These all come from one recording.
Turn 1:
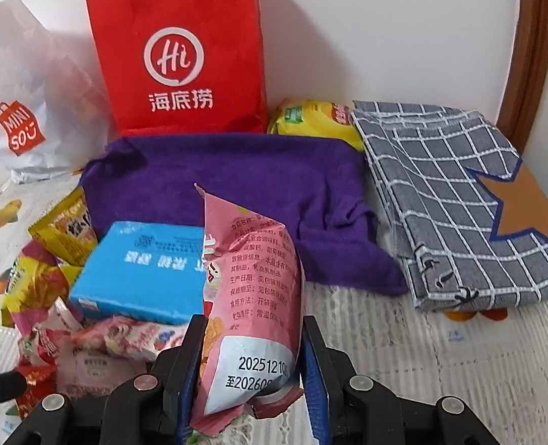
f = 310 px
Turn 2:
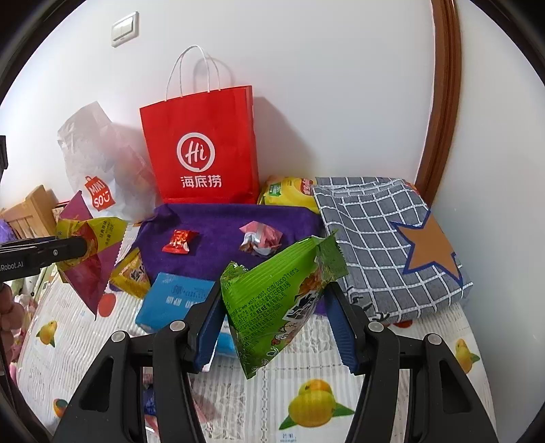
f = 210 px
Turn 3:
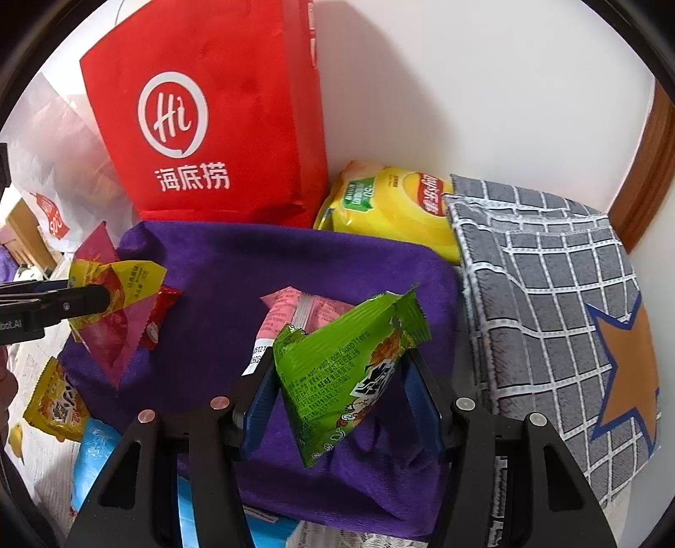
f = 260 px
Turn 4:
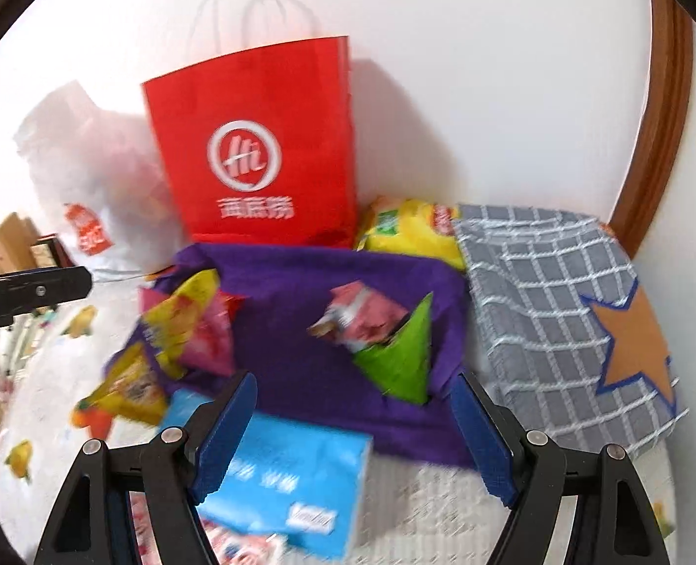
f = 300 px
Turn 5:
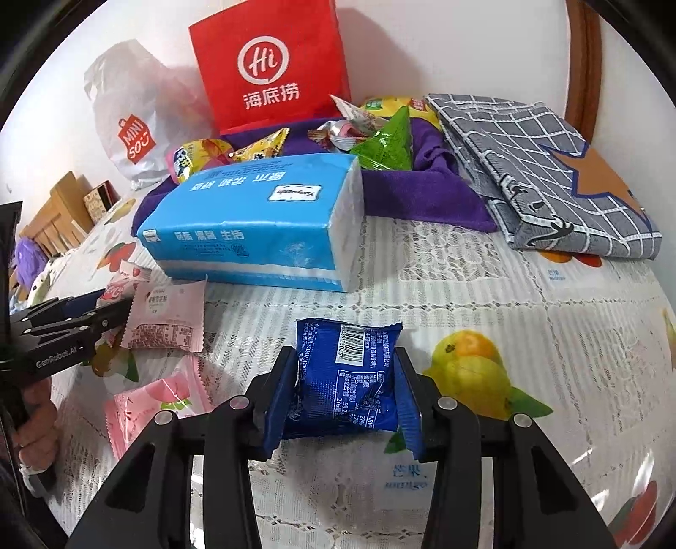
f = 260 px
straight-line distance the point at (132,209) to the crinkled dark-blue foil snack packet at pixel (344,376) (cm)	45.4
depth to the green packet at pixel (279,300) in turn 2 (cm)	8.2
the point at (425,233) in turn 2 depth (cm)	34.3
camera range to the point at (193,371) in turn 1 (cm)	7.6
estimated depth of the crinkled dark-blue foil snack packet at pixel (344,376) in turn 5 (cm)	10.5
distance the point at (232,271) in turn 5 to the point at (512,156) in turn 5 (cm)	29.2
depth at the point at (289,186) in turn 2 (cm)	47.2
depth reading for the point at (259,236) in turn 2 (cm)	33.1
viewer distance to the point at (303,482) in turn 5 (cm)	8.8
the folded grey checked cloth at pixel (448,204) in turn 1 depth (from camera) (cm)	31.4
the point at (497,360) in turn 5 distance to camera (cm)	11.7
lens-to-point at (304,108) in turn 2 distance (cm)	42.6
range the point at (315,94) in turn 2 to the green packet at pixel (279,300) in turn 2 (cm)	46.2
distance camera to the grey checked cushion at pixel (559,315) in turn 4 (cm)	27.6
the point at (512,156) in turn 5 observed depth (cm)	21.2
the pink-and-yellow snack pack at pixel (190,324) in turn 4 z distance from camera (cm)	25.2
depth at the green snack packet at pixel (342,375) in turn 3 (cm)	8.4
